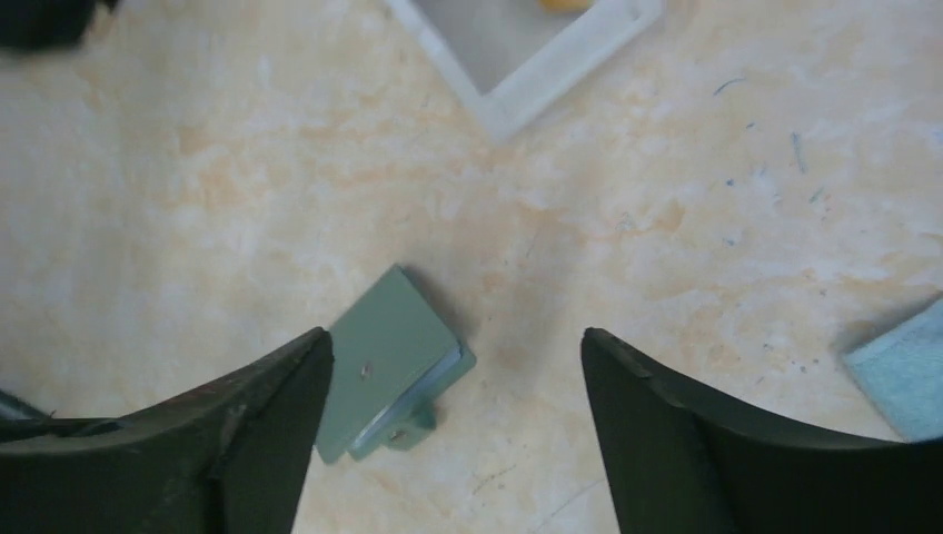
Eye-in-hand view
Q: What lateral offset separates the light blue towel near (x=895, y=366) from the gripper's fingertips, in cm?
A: right 20.8
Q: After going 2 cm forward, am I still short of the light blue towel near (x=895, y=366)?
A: Yes.
